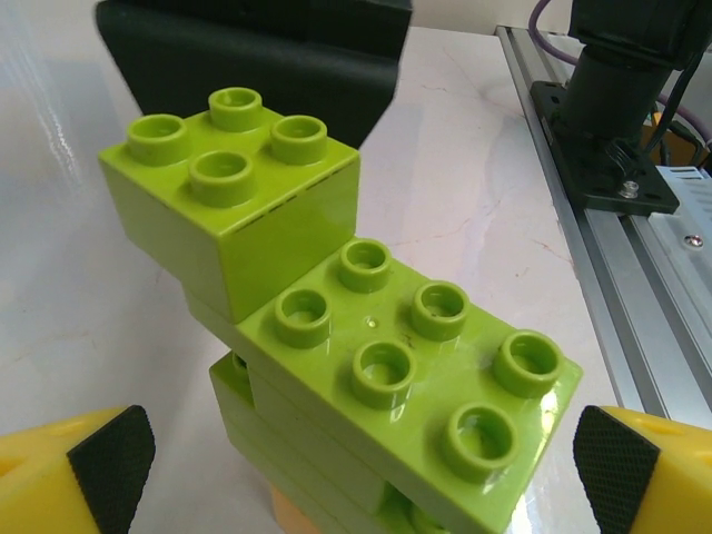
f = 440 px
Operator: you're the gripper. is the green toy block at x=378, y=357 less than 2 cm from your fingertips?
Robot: no
